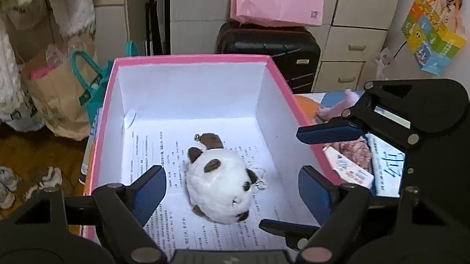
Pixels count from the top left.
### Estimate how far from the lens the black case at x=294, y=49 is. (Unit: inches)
37.7

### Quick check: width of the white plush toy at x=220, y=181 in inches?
2.6

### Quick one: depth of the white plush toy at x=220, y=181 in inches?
10.6

